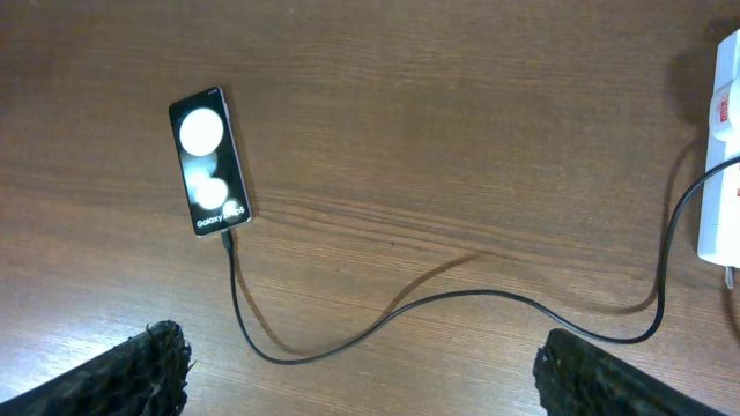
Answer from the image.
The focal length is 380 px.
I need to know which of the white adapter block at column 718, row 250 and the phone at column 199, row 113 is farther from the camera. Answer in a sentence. I'd go with the phone.
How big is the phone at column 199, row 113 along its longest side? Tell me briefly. Around 16.5 cm long.
